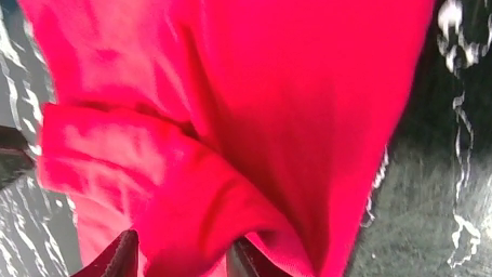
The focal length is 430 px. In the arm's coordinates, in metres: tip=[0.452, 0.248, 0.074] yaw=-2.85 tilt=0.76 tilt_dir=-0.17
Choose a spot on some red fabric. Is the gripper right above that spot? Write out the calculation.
Red fabric: at (230, 57)
Where the gripper would land: (182, 237)
Error right in the picture ≈ -0.013 m (measured in the arm's xy plane; from this camera angle, the point appears right of the landing spot)
Error up in the picture ≈ 0.051 m
Picture right, in the arm's axes = (cos(yaw), sin(yaw)) = (cos(-2.85), sin(-2.85)) = (-0.958, -0.287)
Picture up, in the arm's axes = (-sin(yaw), cos(yaw)) = (0.287, -0.958)
Move = error right × picture right + error up × picture up = -0.013 × (-0.958, -0.287) + 0.051 × (0.287, -0.958) = (0.027, -0.045) m
Target = tip + move = (0.452, 0.248) + (0.027, -0.045) = (0.479, 0.203) m
Distance to move = √(0.027² + (-0.045)²) = 0.052 m
Lined up (within 0.02 m)? 0.052 ≥ 0.02, so no
